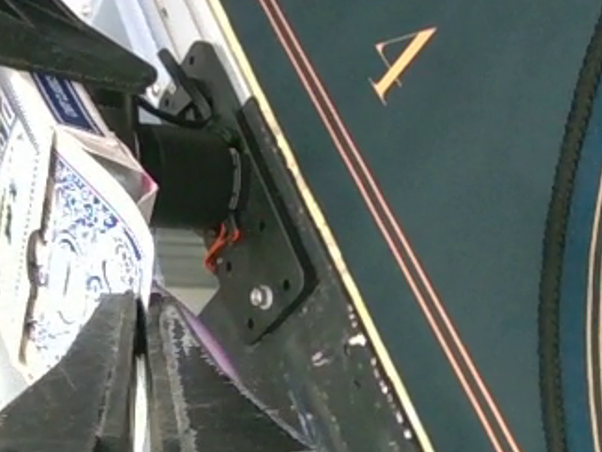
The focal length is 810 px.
Question: The spot at (514,299) nearer to the lens than the spot at (373,380)? Reply YES or NO.
Answer: YES

Question: How far does the spot at (102,136) lie from the point of view of this shot? A rough figure will do.
Answer: Approximately 19cm.

Question: Estimate the distance that separates the spot at (421,349) and the spot at (525,236). A rough figure will do.
Answer: roughly 8cm

Question: How far off is the spot at (421,349) from whoever took this picture? A rough figure will do.
Answer: Maybe 38cm.

Question: Between the spot at (367,441) and the spot at (525,236), which is at greater depth?
Answer: the spot at (367,441)

